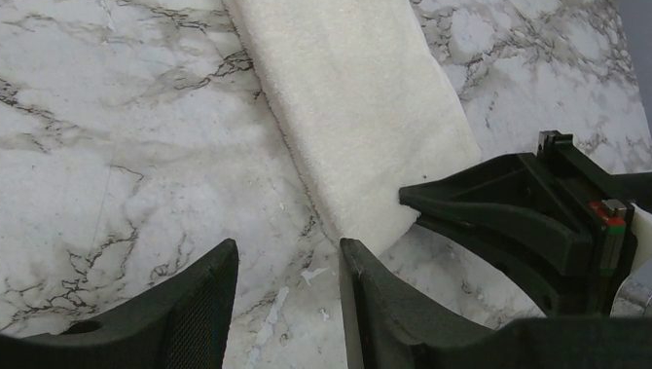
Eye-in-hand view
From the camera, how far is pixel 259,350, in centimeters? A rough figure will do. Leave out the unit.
22

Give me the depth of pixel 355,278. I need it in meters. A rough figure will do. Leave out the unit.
0.11

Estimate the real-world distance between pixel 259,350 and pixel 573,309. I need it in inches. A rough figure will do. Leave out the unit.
6

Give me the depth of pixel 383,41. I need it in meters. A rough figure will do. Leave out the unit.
0.30

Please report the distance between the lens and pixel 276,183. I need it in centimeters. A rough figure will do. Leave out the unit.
25

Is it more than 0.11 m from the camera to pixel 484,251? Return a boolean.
True

